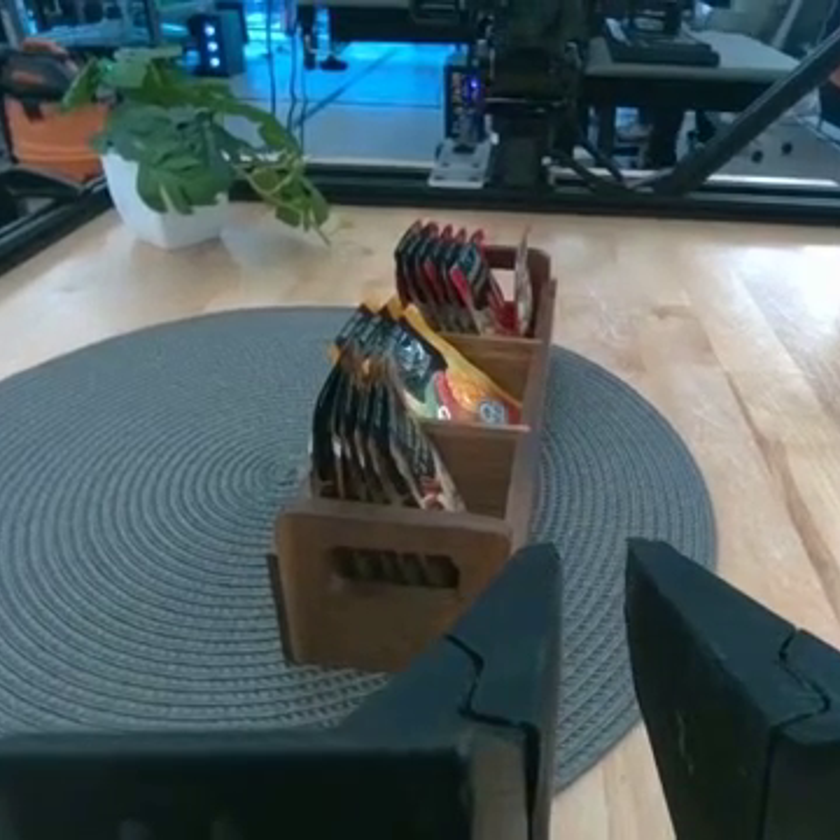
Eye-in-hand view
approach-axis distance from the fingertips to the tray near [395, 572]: 108 mm
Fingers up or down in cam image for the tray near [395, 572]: down
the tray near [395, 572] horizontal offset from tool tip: left: 48 mm
